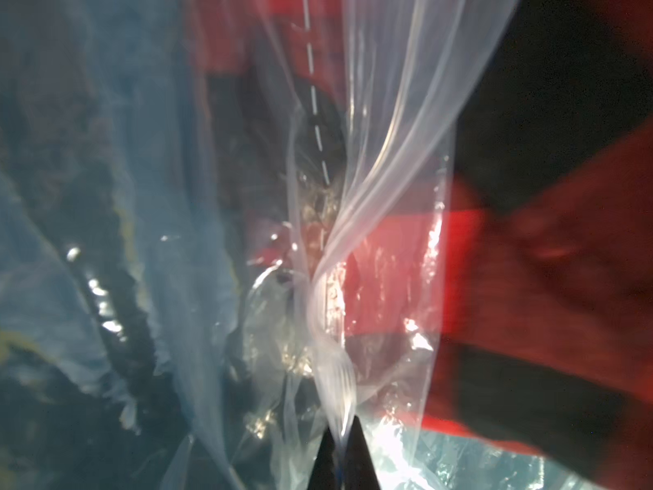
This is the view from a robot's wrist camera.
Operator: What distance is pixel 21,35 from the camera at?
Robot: 6.8 centimetres
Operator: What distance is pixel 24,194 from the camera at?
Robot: 6.9 centimetres
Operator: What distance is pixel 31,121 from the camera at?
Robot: 6.9 centimetres
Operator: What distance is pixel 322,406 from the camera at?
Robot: 9.4 centimetres
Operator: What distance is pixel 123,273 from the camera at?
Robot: 8.0 centimetres
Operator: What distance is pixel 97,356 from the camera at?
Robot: 8.0 centimetres
